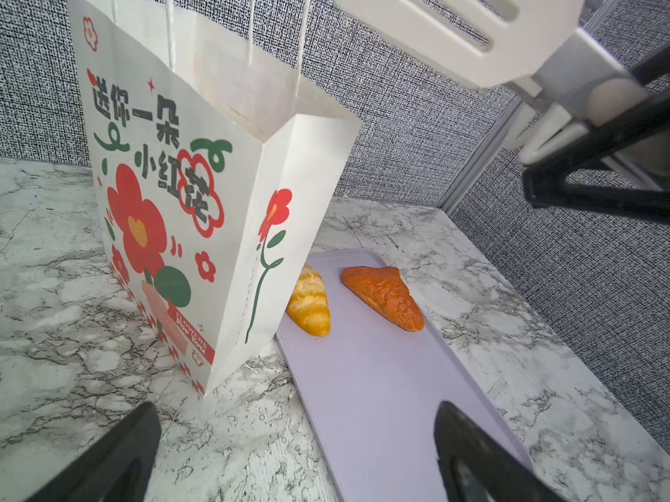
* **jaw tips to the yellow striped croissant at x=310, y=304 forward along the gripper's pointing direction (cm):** 25.1
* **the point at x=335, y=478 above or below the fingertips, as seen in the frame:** below
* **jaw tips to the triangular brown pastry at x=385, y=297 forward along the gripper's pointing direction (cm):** 30.3
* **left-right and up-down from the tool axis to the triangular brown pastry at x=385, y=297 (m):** 0.146 right and 0.162 down
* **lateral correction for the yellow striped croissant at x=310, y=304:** right
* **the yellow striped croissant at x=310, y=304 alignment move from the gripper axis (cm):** 2.6 right and 13.6 down
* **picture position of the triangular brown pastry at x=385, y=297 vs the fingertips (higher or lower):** higher
